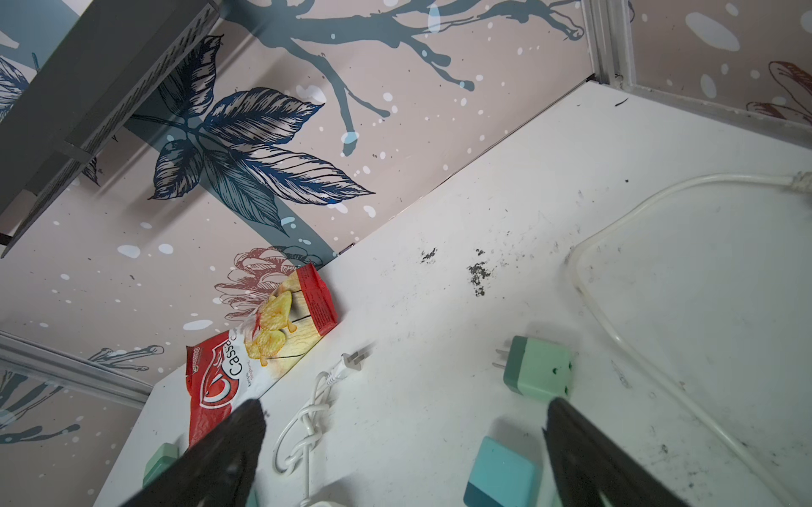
1. Compared with the right side of the image, does the left side show less or more of the green plug @ (537, 369)?
less
2. If a banner gradually covered the image from the top down, which of the teal plug @ (501, 476) or the green plug @ (537, 369) would be hidden first?
the green plug
3. Because of the green plug @ (537, 369), which side of the frame is the safe lane, right or left?
left
